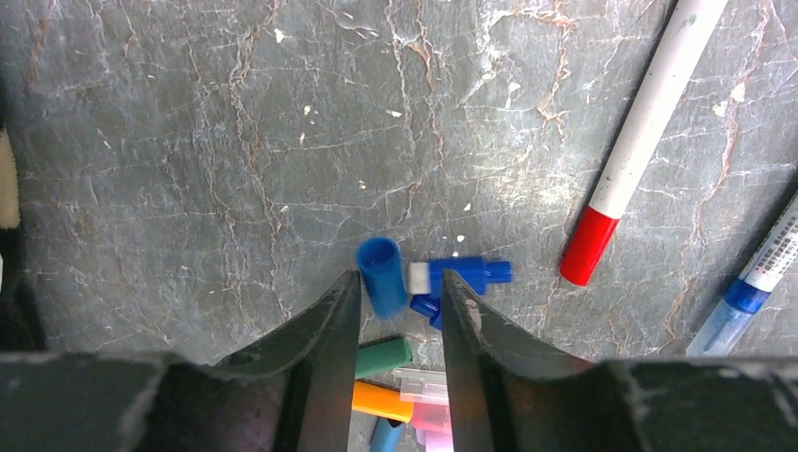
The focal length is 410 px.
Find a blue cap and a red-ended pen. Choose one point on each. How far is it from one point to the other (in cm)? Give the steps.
Blue cap: at (377, 256), depth ≈ 15.4 cm
Red-ended pen: at (644, 112), depth ≈ 13.9 cm
Difference across the image ≈ 10.5 cm
Depth difference = 15.4 - 13.9 = 1.5 cm
Total distance = sqrt(difference across the image^2 + depth difference^2) = sqrt(10.5^2 + 1.5^2) = 10.6 cm
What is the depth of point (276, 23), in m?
0.140
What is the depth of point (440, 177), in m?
0.157
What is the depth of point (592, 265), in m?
0.159
